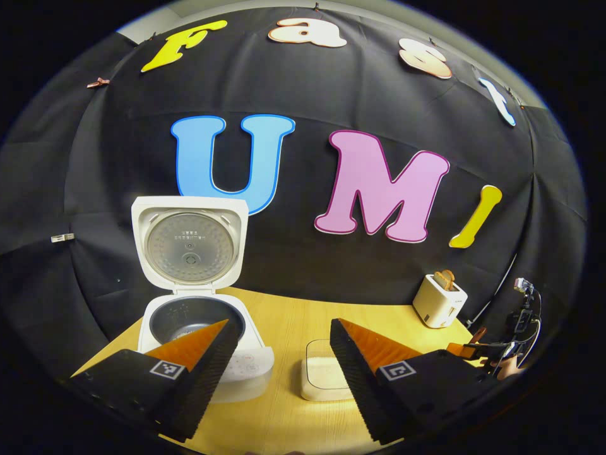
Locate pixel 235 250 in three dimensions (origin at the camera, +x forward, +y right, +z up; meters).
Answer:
(0.427, -0.150, -0.058)

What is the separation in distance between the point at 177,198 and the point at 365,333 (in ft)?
1.247

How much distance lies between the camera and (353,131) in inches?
17.16

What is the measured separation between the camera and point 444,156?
44.7 centimetres

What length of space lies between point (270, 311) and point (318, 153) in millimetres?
571

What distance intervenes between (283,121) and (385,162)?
0.278 meters

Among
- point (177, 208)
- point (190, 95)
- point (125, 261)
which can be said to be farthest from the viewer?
point (125, 261)

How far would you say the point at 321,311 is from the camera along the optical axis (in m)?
0.666

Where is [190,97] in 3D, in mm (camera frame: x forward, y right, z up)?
(385, -298, 420)

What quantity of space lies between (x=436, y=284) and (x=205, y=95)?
1014 mm

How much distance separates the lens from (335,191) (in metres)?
0.502

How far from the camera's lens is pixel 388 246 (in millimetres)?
576

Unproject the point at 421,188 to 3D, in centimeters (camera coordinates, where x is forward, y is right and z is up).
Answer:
(48.6, 33.3, 12.3)

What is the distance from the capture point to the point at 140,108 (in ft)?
1.212

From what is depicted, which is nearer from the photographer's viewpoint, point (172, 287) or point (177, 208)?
point (177, 208)

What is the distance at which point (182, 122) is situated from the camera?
40.7cm

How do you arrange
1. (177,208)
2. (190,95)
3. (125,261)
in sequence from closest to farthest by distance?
(177,208)
(190,95)
(125,261)

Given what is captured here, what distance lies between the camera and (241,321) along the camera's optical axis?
365mm

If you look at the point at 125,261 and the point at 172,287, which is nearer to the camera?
the point at 172,287

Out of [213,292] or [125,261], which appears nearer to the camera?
[213,292]

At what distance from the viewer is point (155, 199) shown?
0.997 feet

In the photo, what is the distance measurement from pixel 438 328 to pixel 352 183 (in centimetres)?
71.0

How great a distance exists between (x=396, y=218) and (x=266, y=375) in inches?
20.48
